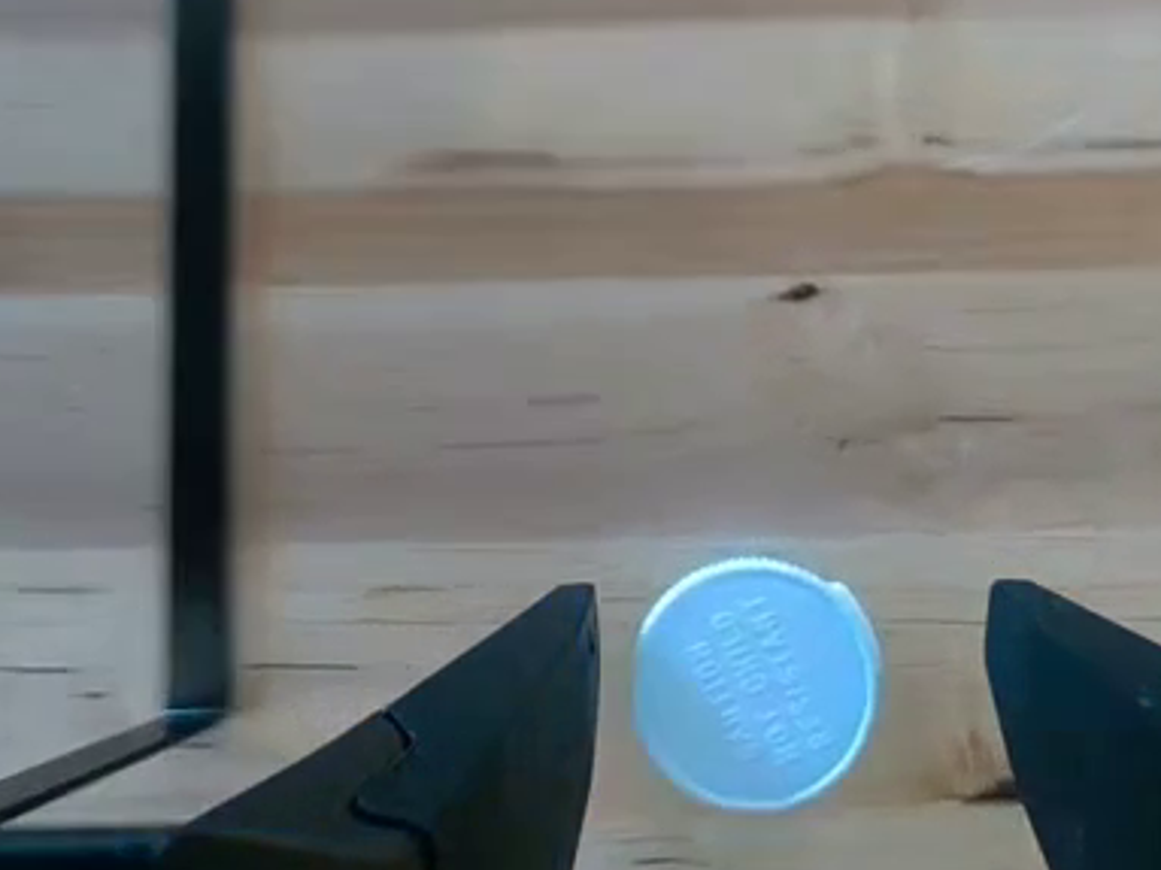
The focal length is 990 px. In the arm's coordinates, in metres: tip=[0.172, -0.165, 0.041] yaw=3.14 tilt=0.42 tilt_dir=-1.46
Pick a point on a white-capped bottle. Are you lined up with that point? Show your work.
White-capped bottle: pixel (759, 683)
Spot straight below the gripper: (810, 618)
Error right in the image ≈ -0.006 m
Error up in the image ≈ -0.006 m
Image right, in the arm's axes = (cos(yaw), sin(yaw)) = (cos(3.14), sin(3.14)) = (-1.000, 0.002)
Image up, in the arm's axes = (-sin(yaw), cos(yaw)) = (-0.002, -1.000)
Move = error right · image right + error up · image up = -0.006 · (-1.000, 0.002) + (-0.006) · (-0.002, -1.000) = (0.006, 0.006) m
New position = tip + move = (0.172, -0.165) + (0.006, 0.006) = (0.178, -0.159) m
Length of the move = √(0.006² + 0.006²) = 0.008 m
Lined up (within 0.02 m)? 0.008 < 0.02, so yes
